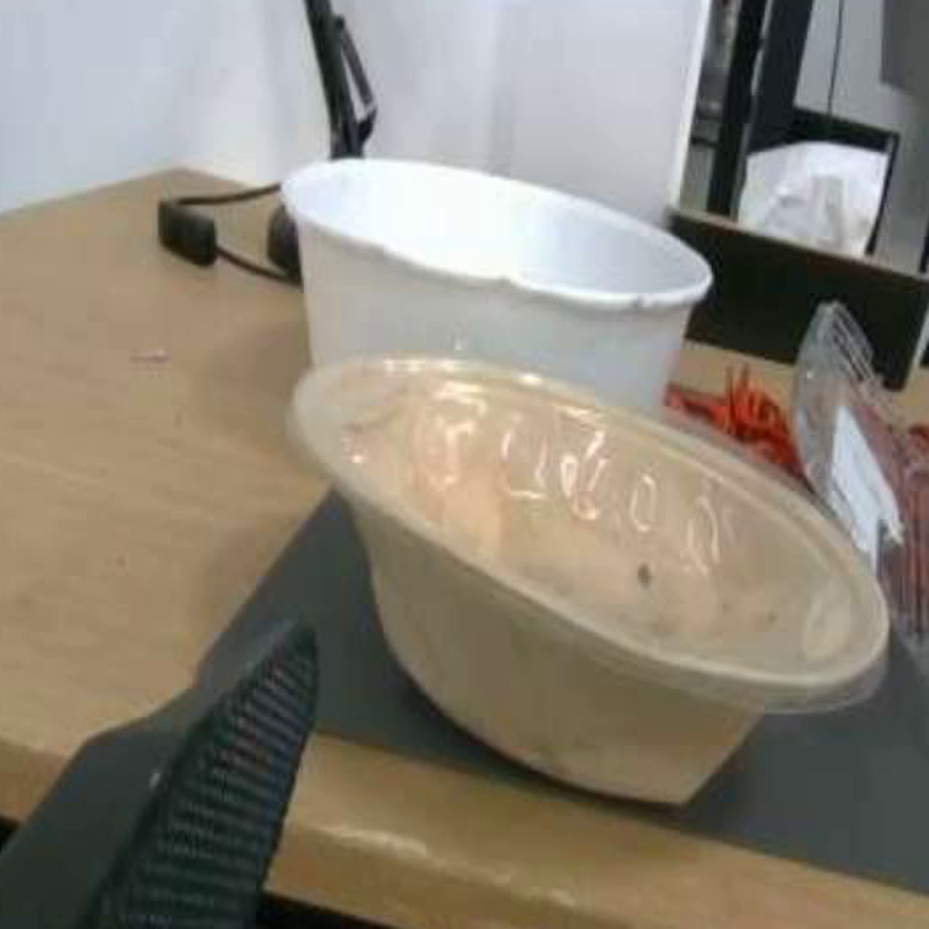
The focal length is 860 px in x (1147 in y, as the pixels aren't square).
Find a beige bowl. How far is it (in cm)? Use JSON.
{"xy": [569, 645], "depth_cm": 21.1}
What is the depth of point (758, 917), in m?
0.24
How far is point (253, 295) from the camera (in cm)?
56.2
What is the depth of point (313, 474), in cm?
39.1
